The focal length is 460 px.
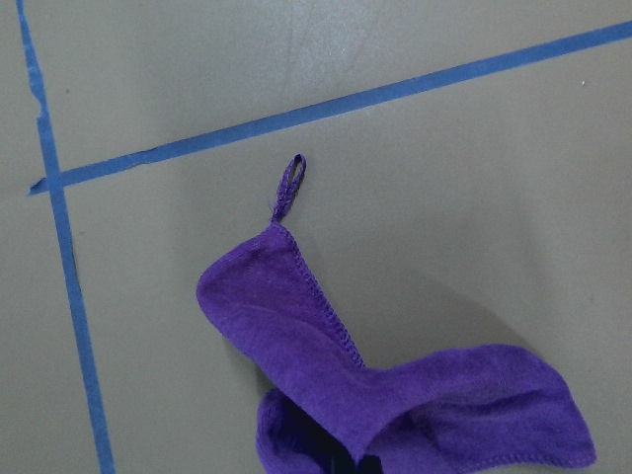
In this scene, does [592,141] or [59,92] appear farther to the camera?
[59,92]

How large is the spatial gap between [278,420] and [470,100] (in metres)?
0.22

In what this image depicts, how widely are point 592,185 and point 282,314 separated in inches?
7.86

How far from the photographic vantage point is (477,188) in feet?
0.91

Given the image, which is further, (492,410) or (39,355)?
(39,355)

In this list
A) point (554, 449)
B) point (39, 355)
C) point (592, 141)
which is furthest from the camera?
point (39, 355)

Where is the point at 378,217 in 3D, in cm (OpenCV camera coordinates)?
(3.8, -1.1, 28.2)

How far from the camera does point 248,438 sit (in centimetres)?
28.0

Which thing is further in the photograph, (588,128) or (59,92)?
(59,92)

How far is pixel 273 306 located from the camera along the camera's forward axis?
0.27m

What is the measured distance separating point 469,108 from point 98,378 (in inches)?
11.37

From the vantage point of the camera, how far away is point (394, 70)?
11.29 inches

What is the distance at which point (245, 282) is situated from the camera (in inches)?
10.97

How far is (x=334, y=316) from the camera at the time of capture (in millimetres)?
277

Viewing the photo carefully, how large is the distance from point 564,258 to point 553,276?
13 mm

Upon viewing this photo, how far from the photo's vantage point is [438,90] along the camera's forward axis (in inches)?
11.16

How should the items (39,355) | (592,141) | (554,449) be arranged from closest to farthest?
(554,449) < (592,141) < (39,355)

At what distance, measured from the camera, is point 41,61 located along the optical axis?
1.011 feet

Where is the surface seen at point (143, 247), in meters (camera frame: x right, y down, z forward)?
(-0.112, 0.008, 0.294)

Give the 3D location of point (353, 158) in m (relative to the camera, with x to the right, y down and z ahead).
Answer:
(0.022, -0.048, 0.286)

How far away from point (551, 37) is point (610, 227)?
0.12 meters

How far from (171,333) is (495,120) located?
0.24m

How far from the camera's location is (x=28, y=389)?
29.4 centimetres
